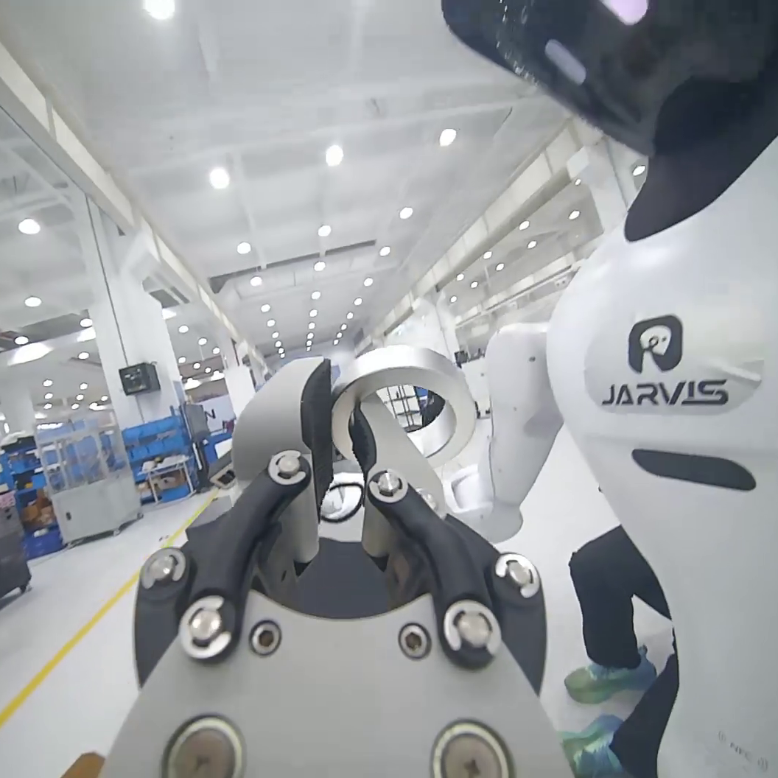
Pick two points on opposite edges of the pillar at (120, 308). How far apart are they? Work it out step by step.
Actual size ≈ 107.3 cm
Edge pixels: (90, 317), (155, 300)
Apparent size = √((155 − 90)² + (317 − 300)²) = 67 px
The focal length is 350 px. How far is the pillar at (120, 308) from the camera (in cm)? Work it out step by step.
Distance from the camera = focal length × actual size / apparent size = 350 × 107.3 / 67 = 560.5 cm
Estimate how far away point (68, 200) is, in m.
4.731
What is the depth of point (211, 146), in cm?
489.3
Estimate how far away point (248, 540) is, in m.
0.075
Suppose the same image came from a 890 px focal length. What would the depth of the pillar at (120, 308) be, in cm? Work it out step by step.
Distance from the camera = focal length × actual size / apparent size = 890 × 107.3 / 67 = 1425.3 cm
